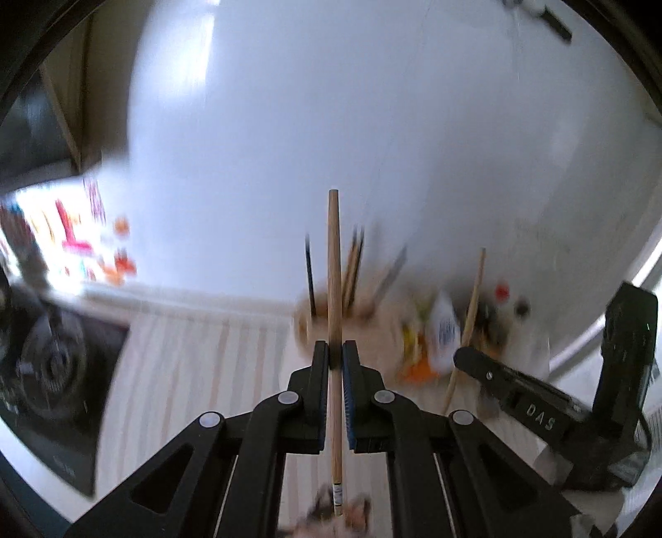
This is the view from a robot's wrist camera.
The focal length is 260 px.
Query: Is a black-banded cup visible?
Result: No
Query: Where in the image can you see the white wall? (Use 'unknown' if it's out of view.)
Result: (x=331, y=123)
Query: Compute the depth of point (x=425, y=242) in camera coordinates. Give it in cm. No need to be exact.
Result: 35 cm
